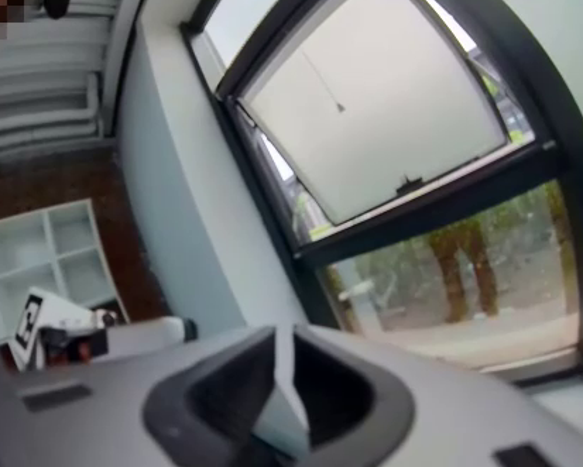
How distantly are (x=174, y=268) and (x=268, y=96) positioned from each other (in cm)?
97.9

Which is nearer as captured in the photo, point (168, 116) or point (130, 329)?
point (130, 329)

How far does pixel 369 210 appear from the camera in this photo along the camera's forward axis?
3.018ft

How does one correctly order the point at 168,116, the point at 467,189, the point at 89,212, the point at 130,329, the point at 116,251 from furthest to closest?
the point at 116,251, the point at 89,212, the point at 168,116, the point at 467,189, the point at 130,329

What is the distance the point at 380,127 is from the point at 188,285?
1.073 metres

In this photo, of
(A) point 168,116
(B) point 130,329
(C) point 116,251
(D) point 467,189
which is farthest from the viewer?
(C) point 116,251

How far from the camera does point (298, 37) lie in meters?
0.640

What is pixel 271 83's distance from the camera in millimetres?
812

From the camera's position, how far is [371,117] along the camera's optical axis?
72.7 cm

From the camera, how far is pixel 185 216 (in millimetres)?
741

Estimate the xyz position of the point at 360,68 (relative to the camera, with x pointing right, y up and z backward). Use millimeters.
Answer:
(261, 599, -639)

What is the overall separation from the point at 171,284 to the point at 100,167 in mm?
1256

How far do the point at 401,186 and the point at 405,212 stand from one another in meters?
0.332

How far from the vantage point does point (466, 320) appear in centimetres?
73.7

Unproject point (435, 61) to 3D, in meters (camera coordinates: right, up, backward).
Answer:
(0.493, 0.568, -0.514)

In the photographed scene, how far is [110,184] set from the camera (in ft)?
4.587

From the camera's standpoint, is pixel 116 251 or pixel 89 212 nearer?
pixel 89 212

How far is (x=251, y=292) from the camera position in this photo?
2.310 ft

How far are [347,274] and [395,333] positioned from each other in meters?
0.393

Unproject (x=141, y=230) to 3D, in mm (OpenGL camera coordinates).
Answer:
(-1139, 14, -1404)

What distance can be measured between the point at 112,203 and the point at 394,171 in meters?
1.942

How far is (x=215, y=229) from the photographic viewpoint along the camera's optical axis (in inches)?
26.92
